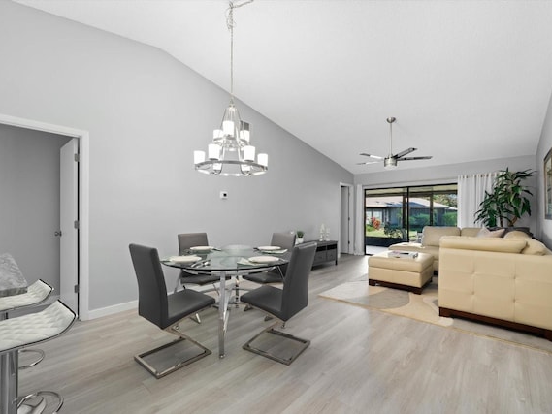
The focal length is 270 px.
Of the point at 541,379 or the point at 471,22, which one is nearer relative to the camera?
the point at 541,379

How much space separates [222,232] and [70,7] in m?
3.19

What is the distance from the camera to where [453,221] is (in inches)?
291

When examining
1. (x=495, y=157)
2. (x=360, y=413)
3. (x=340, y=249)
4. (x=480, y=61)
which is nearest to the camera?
(x=360, y=413)

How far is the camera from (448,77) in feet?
11.8

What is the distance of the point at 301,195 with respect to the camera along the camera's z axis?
612 centimetres

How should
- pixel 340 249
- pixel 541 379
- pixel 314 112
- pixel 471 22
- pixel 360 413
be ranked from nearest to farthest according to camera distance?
pixel 360 413
pixel 541 379
pixel 471 22
pixel 314 112
pixel 340 249

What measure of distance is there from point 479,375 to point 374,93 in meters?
3.65

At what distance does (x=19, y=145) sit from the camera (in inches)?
136

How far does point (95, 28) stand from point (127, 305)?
3259 millimetres

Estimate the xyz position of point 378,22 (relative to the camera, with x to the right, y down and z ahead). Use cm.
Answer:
(109, -196, 292)

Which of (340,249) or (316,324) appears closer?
(316,324)

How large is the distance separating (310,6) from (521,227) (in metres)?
5.50

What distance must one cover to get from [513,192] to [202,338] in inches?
236

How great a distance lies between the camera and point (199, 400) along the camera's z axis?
1.73 m

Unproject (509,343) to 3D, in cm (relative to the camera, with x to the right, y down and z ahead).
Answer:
(212, 124, 250)

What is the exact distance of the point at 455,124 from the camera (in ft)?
15.5

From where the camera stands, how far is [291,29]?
123 inches

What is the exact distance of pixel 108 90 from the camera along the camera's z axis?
320 centimetres

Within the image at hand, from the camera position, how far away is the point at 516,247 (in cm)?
276

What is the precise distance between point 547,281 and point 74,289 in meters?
4.78

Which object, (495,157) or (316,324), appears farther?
(495,157)

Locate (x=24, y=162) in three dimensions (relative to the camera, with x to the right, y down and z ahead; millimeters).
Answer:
(-3200, -569, 3490)
